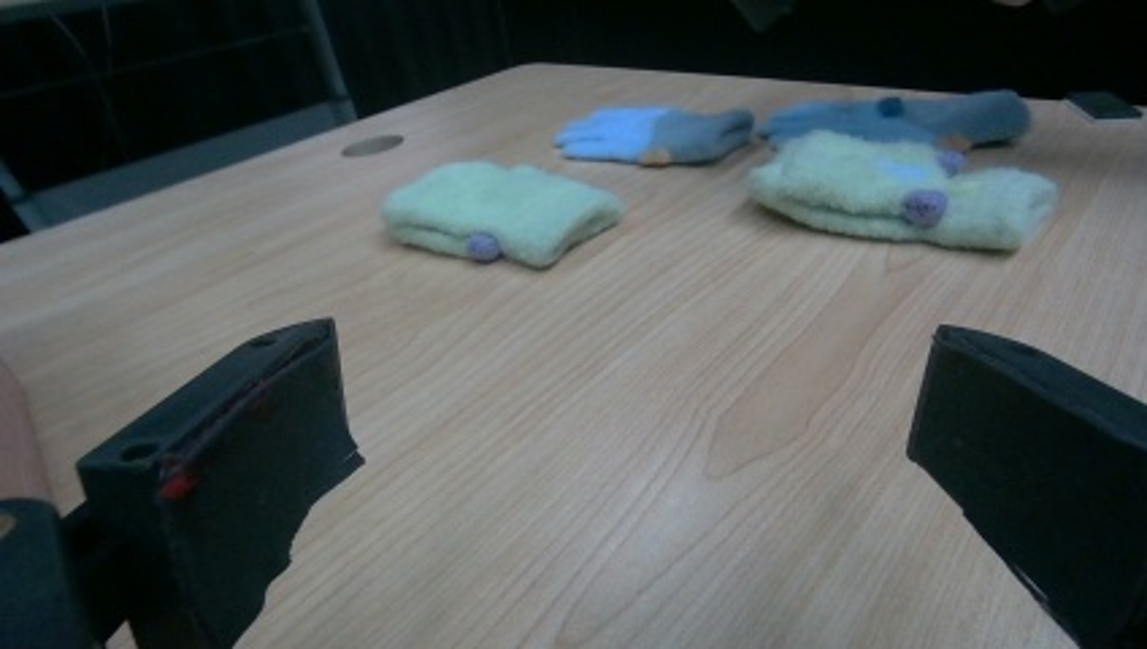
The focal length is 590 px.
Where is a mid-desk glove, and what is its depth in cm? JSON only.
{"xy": [650, 136], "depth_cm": 36.2}
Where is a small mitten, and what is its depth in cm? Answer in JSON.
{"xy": [980, 117], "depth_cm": 31.1}
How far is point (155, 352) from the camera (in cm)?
25.2
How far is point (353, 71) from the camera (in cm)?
166.6
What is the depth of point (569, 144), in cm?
38.7
